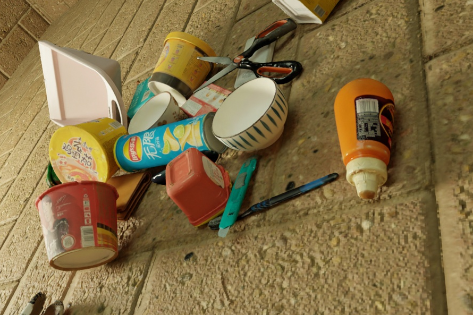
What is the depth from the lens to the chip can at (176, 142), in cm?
83.9
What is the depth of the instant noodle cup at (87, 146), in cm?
94.9
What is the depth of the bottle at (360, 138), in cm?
54.7
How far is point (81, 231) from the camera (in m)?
0.736
